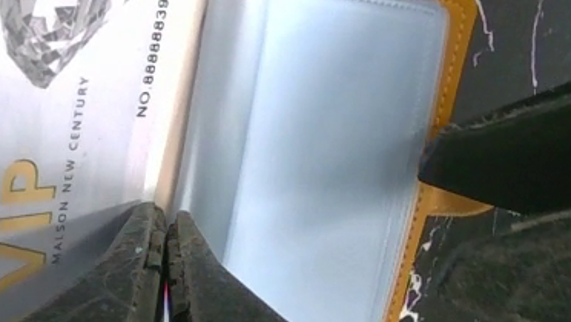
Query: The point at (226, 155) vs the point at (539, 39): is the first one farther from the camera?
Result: No
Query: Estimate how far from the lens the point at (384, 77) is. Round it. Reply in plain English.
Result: The point at (384, 77) sits about 0.17m away.
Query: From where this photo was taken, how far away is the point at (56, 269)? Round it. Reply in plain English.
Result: That's 0.13m.
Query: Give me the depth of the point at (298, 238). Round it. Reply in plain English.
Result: The camera is 0.17m from the point at (298, 238).
